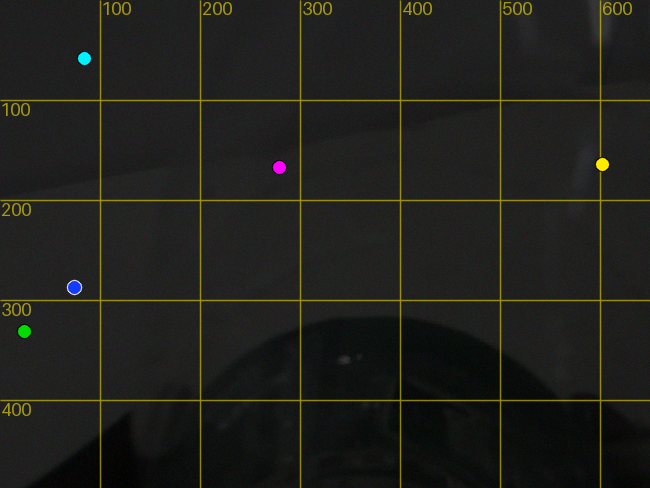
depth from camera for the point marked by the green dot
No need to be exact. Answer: roughly 21 cm
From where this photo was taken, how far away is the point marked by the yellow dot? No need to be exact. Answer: roughly 34 cm
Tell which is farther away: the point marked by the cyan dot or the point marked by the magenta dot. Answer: the point marked by the magenta dot
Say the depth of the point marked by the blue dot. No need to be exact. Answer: roughly 22 cm
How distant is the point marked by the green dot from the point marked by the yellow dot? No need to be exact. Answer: roughly 28 cm
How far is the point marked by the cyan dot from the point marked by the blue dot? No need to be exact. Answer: roughly 9 cm
